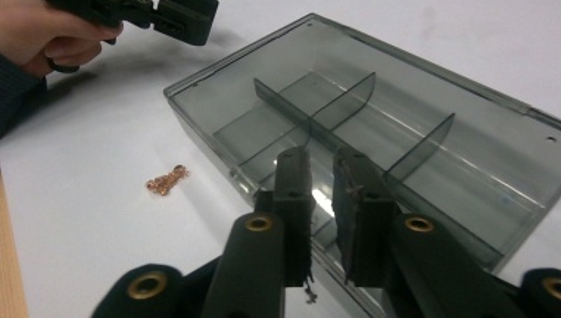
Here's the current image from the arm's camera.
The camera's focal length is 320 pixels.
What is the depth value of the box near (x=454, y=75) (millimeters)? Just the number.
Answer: 172
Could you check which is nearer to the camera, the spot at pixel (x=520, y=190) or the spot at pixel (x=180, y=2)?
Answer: spot at pixel (x=520, y=190)
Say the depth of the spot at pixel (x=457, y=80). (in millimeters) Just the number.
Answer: 170
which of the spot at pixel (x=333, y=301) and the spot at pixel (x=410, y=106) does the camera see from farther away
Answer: spot at pixel (x=410, y=106)
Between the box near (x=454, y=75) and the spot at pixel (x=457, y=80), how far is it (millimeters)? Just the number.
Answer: 4
